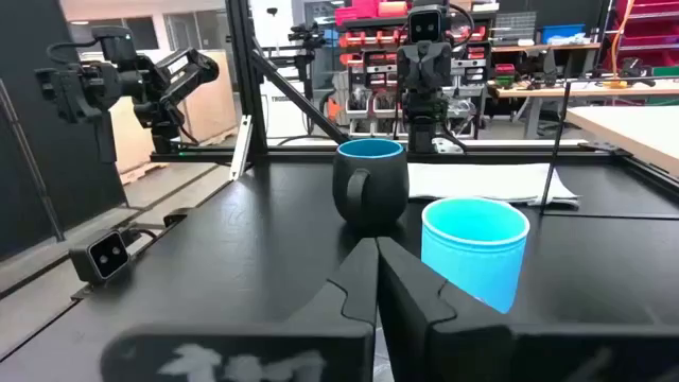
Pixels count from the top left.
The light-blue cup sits eighteen centimetres from the gripper's fingertips.
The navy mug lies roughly thirty-two centimetres from the fingertips.
